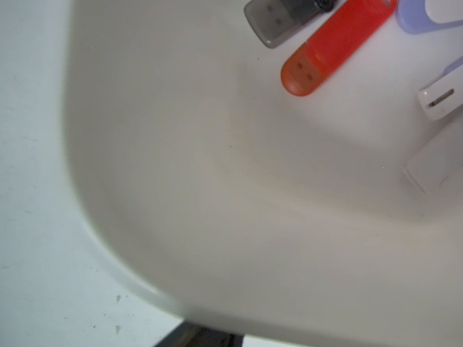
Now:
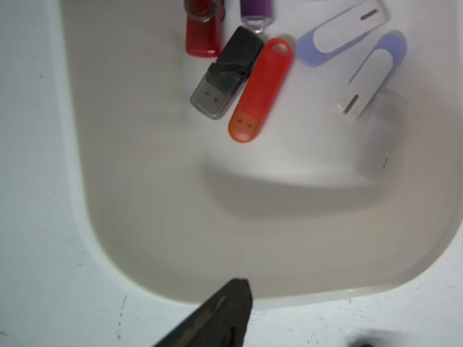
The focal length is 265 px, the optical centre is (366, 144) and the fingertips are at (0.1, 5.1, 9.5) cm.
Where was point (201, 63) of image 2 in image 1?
out of view
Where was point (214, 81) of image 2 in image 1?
out of view
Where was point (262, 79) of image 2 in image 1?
[347, 24]
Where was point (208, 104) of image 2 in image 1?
[267, 23]
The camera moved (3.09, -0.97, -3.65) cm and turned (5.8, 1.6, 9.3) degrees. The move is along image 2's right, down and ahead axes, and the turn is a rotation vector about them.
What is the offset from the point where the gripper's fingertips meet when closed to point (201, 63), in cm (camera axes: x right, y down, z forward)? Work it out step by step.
In image 1: out of view, so can't triangulate
Depth by eye ≈ 16.1 cm
Right of the camera ≈ -10.1 cm
Down from the camera ≈ -4.6 cm
From the fingertips = (right, down, depth) - fingertips = (-10.1, -4.6, 16.1) - (0.1, 5.1, 9.5) = (-10.2, -9.7, 6.6) cm
Would the fingertips close on that exact spot? no
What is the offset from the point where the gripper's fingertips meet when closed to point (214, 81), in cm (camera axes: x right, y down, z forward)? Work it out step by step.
In image 1: out of view, so can't triangulate
Depth by eye ≈ 16.2 cm
Right of the camera ≈ -9.3 cm
Down from the camera ≈ -3.6 cm
From the fingertips = (right, down, depth) - fingertips = (-9.3, -3.6, 16.2) - (0.1, 5.1, 9.5) = (-9.4, -8.7, 6.7) cm
Would the fingertips close on that exact spot? no
